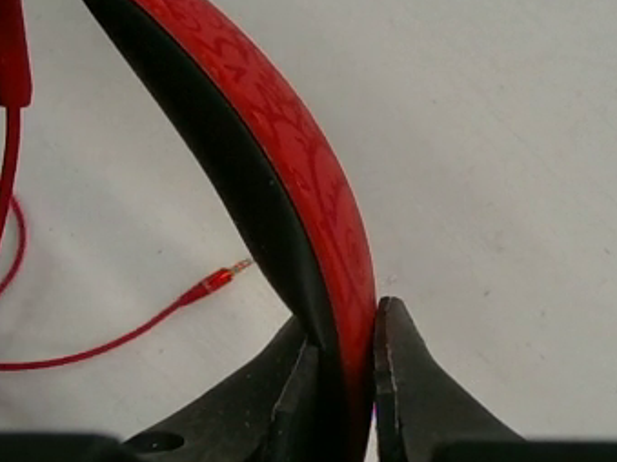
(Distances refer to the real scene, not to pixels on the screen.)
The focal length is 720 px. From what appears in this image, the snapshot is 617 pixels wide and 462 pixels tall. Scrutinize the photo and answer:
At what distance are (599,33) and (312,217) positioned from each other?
0.320 m

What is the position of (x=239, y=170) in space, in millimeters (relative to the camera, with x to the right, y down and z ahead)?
(-10, -9, 111)

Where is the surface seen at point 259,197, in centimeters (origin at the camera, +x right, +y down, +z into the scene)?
(-0.7, -0.5, 11.1)

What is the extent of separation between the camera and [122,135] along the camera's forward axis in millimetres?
330

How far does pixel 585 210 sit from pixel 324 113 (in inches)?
5.52

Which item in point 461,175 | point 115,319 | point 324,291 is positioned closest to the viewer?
point 324,291

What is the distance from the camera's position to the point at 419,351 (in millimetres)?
112

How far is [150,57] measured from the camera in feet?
0.369

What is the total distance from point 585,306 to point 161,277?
0.666 ft

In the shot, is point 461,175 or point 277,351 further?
point 461,175

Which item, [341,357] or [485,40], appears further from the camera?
[485,40]

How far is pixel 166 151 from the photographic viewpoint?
331 millimetres

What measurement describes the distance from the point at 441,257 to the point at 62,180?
0.572ft

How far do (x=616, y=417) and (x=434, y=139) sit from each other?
0.535 ft

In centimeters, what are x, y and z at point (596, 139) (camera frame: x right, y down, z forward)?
(15.0, -4.8, 35.9)

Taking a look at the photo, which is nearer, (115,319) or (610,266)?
(115,319)

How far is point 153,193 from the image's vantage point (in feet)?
1.073

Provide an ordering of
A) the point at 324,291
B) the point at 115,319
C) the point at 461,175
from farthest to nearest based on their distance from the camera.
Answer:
1. the point at 461,175
2. the point at 115,319
3. the point at 324,291

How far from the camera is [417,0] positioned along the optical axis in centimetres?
36.0

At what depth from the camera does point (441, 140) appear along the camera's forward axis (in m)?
0.348

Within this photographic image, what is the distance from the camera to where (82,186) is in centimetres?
32.4

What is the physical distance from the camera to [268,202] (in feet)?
0.363

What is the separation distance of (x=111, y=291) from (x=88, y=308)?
0.012m
